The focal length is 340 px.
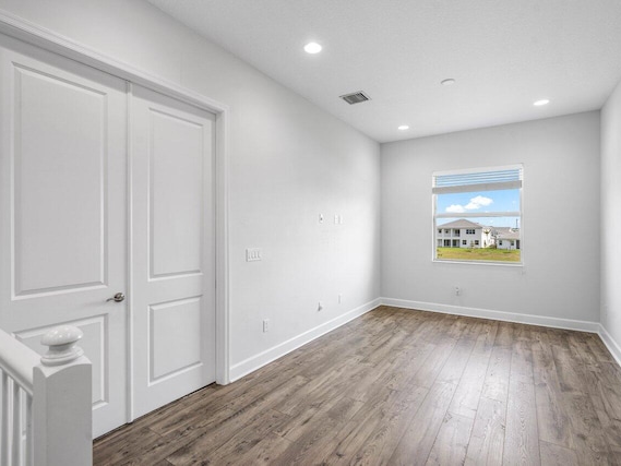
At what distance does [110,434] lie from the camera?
2.17 meters

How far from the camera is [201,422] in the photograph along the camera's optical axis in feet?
7.67

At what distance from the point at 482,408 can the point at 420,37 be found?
114 inches

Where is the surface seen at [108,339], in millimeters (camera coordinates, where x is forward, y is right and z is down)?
(2194, -1287, 682)

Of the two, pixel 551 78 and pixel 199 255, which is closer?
pixel 199 255

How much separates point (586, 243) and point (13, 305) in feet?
19.0

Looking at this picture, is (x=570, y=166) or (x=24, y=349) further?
(x=570, y=166)

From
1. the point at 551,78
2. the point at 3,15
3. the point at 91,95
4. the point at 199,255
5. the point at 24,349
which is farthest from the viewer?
the point at 551,78

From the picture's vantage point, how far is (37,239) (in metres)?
1.88

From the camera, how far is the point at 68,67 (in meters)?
2.01

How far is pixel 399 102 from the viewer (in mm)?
4080

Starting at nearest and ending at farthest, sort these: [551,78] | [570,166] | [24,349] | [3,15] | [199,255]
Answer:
1. [24,349]
2. [3,15]
3. [199,255]
4. [551,78]
5. [570,166]

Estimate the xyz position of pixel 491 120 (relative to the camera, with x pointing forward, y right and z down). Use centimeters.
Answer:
(478, 252, -156)

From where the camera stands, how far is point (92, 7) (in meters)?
2.04

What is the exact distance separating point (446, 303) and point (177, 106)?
4705 mm

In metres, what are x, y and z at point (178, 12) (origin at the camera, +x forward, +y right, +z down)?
(2.45, -0.94, -1.57)

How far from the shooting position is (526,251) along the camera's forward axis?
4.83 meters

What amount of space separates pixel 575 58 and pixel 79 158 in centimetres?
402

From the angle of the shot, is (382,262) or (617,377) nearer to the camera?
(617,377)

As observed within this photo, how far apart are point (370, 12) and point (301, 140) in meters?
1.66

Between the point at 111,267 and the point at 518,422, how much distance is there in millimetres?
2925

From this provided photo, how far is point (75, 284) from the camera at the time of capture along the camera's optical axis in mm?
2044

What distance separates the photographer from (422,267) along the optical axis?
5.61 meters
